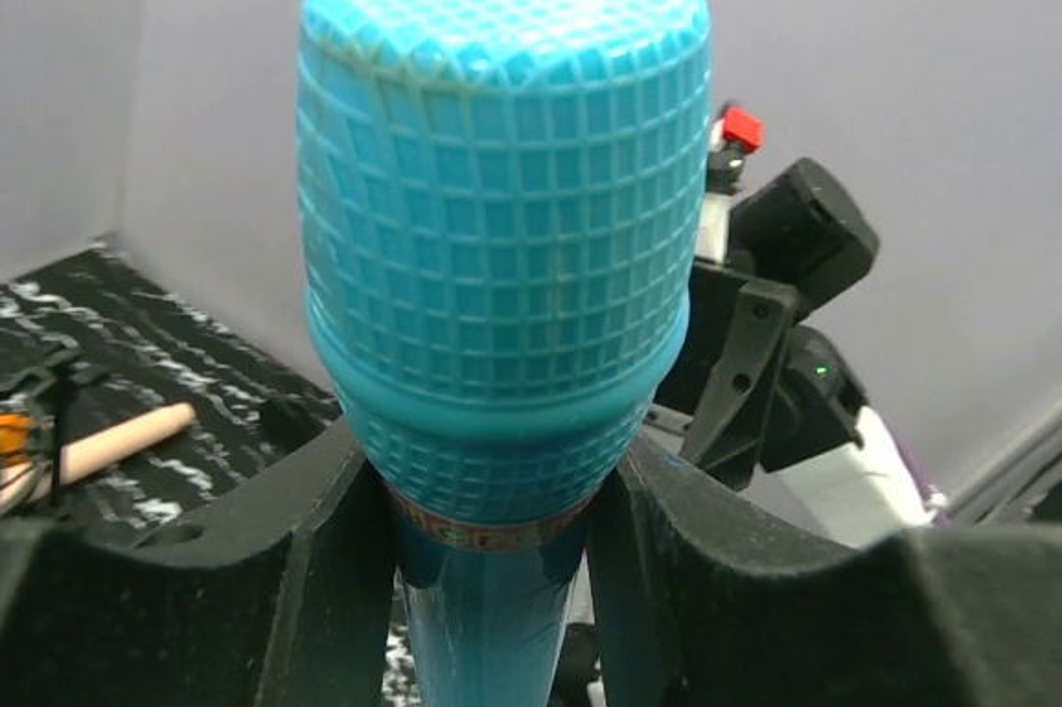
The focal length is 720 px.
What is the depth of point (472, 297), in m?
0.066
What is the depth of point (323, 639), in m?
0.074
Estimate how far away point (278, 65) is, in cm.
79.4
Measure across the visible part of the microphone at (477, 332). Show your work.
Actual size ≈ 4.3 cm
Opposite edges: (311, 328), (682, 338)
Apparent size = sqrt((682 - 311)^2 + (338 - 328)^2) = 371 px
